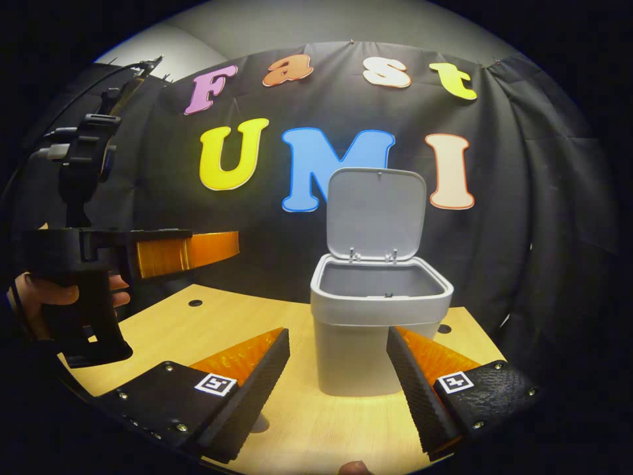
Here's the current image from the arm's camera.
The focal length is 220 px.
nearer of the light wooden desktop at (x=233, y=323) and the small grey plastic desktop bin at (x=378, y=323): the small grey plastic desktop bin
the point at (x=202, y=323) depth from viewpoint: 51 cm
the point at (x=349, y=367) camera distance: 26 cm
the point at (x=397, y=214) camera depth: 38 cm
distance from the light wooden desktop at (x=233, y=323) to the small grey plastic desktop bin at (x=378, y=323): 47 cm
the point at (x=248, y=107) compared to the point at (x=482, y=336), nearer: the point at (x=482, y=336)
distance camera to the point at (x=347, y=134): 59 cm
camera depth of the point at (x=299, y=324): 56 cm
